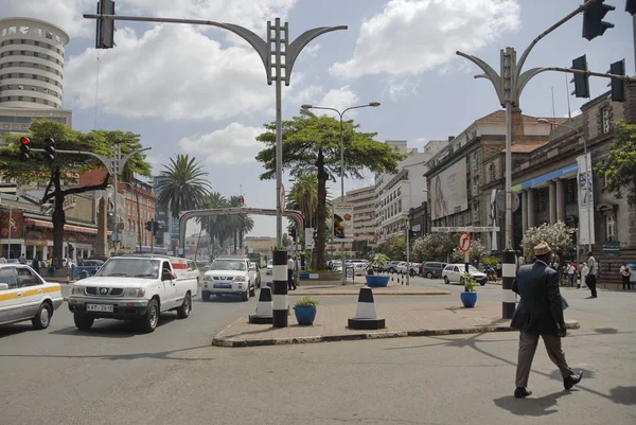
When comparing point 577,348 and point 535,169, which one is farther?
point 535,169

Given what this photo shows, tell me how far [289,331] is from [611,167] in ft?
94.3

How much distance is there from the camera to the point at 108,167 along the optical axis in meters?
31.5

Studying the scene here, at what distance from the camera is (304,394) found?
7.04 m

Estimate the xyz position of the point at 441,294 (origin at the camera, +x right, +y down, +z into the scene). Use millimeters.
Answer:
(5796, 3831, 28328)

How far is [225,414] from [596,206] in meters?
44.0

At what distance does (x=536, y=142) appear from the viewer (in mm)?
71312

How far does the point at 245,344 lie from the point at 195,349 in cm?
89

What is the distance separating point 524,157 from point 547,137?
912 centimetres

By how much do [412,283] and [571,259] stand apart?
1432 cm

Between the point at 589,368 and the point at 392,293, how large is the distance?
63.5 ft

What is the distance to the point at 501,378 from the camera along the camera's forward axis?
788cm

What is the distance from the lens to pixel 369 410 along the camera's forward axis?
20.5ft

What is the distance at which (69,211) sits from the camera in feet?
236

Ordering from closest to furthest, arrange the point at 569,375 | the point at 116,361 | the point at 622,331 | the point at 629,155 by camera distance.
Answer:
the point at 569,375 → the point at 116,361 → the point at 622,331 → the point at 629,155

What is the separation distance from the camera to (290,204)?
67.9m

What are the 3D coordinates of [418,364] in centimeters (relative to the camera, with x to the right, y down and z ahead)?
(149, 226, 898)

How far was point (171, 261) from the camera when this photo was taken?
1573 centimetres

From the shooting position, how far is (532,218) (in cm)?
5928

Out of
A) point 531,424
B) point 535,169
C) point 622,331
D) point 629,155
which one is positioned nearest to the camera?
point 531,424

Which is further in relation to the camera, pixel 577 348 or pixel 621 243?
pixel 621 243

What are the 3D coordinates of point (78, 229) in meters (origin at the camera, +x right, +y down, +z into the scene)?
(-27.23, 1.93, 68.75)

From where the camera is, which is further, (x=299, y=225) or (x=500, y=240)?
(x=500, y=240)
